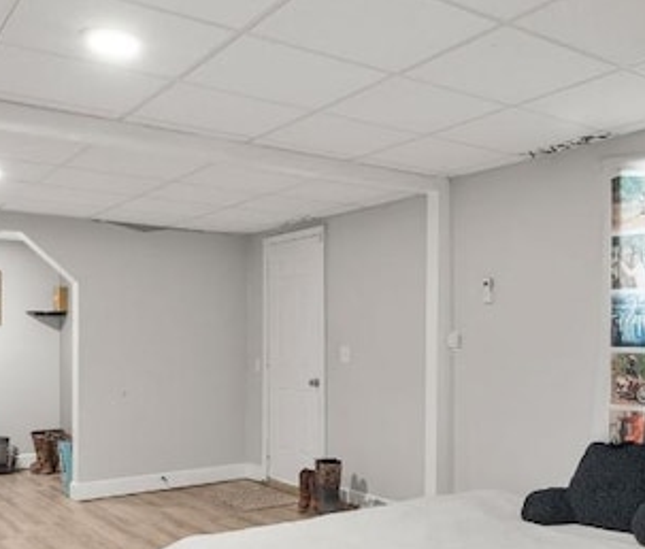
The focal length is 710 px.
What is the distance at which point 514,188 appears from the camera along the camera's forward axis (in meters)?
4.49

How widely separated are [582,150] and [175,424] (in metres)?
4.18

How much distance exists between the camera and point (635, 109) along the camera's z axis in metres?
3.45

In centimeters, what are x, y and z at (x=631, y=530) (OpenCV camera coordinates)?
(139, 118, 336)

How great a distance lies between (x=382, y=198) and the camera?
5326mm

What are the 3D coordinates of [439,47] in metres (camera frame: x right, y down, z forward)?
(0.40, -0.81, 2.62)

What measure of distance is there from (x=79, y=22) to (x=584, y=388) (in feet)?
10.4

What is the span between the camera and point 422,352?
507 cm

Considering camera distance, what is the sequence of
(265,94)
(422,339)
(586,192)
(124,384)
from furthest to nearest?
(124,384)
(422,339)
(586,192)
(265,94)

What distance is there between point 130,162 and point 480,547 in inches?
108

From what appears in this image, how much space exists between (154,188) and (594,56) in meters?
2.95

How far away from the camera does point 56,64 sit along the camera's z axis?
267 cm

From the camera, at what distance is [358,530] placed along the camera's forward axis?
130 inches

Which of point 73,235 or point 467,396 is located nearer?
point 467,396

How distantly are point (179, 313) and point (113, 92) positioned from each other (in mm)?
3752

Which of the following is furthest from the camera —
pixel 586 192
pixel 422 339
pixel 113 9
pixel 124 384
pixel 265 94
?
pixel 124 384

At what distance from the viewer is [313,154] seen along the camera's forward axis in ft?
13.5

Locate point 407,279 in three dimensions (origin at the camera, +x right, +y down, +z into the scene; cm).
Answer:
(59, 5, 523)

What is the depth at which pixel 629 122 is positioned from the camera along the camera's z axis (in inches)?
144

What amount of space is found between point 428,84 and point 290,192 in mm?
2113

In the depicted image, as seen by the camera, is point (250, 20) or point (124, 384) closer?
point (250, 20)

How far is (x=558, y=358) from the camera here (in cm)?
415

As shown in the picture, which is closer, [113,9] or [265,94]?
[113,9]
